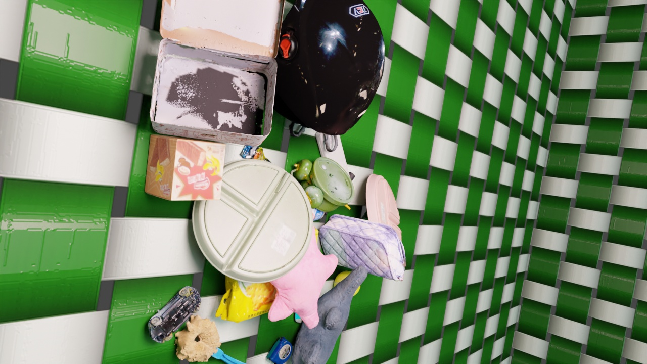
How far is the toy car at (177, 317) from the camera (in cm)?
79.1
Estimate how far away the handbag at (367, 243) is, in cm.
106.2
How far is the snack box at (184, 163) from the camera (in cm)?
74.0
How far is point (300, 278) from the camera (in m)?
0.857
